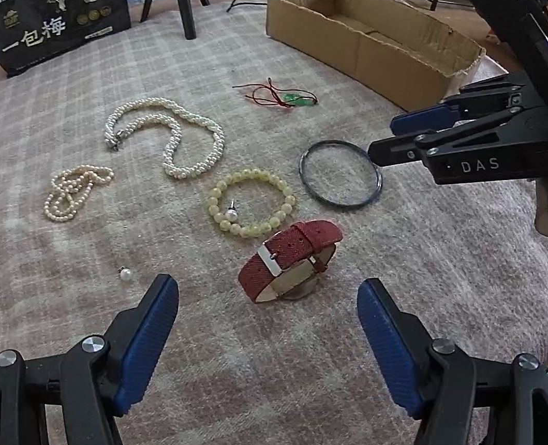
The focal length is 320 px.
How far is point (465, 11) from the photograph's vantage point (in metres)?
1.527

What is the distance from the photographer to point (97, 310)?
0.182 m

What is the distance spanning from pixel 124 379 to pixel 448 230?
0.794 ft

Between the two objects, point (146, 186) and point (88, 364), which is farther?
point (146, 186)

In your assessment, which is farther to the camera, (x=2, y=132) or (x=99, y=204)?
(x=2, y=132)

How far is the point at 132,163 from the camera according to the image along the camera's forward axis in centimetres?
24.7

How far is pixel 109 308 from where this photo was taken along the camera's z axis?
7.24 inches

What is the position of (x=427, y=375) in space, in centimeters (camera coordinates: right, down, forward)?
(3.8, 3.8, 6.6)

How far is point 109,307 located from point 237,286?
86mm

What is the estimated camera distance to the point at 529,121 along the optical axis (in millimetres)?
109

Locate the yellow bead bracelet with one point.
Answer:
(252, 204)

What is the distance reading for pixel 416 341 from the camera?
0.254ft

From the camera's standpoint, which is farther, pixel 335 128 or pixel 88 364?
pixel 335 128

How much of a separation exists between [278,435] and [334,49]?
353mm

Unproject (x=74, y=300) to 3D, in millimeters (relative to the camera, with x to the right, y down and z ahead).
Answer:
(-135, 56, 183)

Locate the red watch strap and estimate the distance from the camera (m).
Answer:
(289, 258), 0.159 m

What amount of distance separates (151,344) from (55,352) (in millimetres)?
139

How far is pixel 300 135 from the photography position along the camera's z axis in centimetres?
27.2

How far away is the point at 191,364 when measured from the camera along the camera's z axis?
0.172 m
